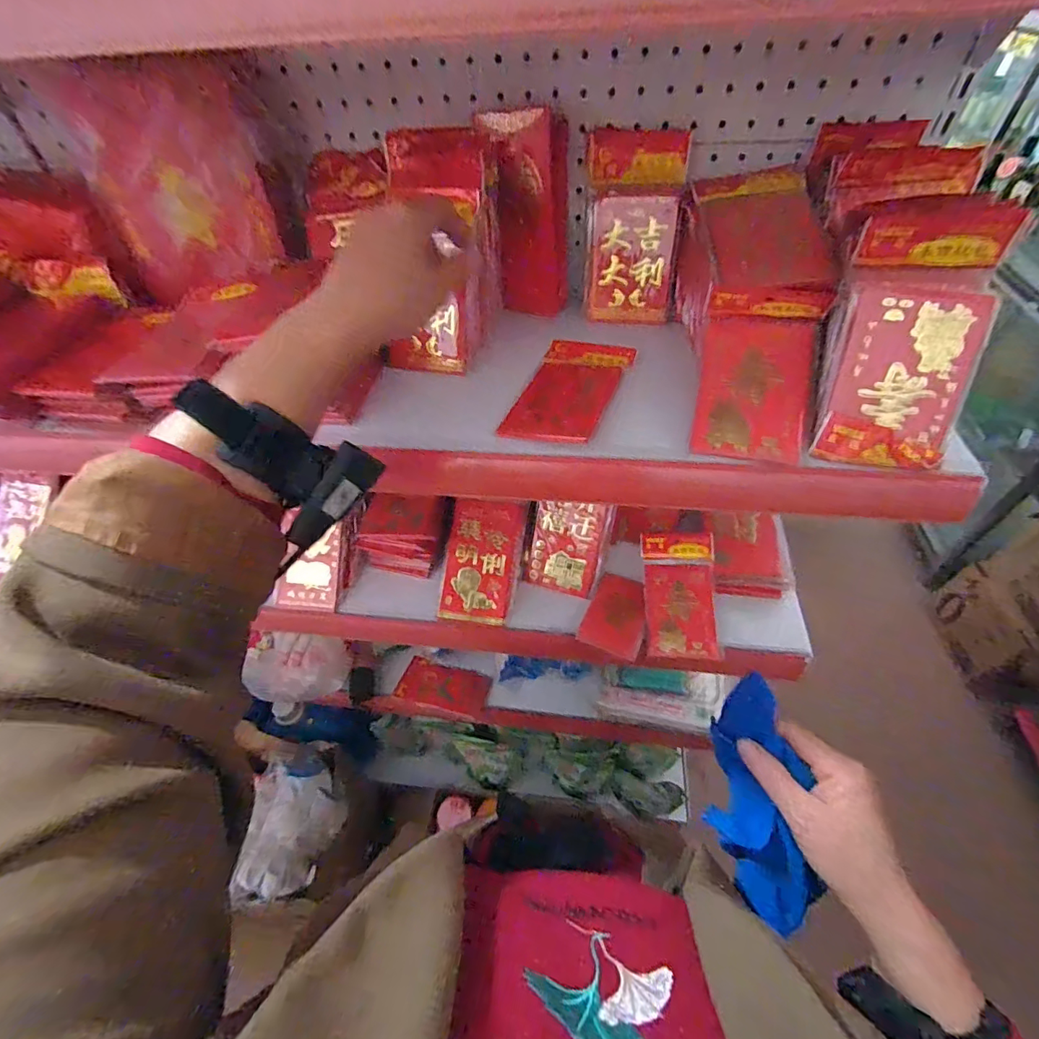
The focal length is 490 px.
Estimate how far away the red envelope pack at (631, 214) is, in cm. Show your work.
Opposite edges: (640, 129), (631, 324)
Actual span ≈ 19.2 cm
Span in pixels = √((640 − 631)² + (324 − 129)²) = 195 px
Depth = focal length × actual span / span in pixels = 490 × 19.2 / 195 = 48.2 cm
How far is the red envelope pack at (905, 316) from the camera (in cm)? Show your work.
Opposite edges: (952, 198), (863, 466)
Actual span ≈ 19.7 cm
Span in pixels = √((952 − 863)² + (466 − 198)²) = 282 px
Depth = focal length × actual span / span in pixels = 490 × 19.7 / 282 = 34.2 cm
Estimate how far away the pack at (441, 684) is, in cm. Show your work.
Opposite edges: (399, 680), (486, 703)
Actual span ≈ 16.5 cm
Span in pixels = √((486 − 399)² + (703 − 680)²) = 90 px
Depth = focal length × actual span / span in pixels = 490 × 16.5 / 90 = 89.8 cm
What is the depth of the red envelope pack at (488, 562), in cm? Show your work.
Opposite edges: (489, 501), (473, 623)
Actual span ≈ 16.0 cm
Span in pixels = √((489 − 473)² + (623 − 501)²) = 123 px
Depth = focal length × actual span / span in pixels = 490 × 16.0 / 123 = 63.7 cm
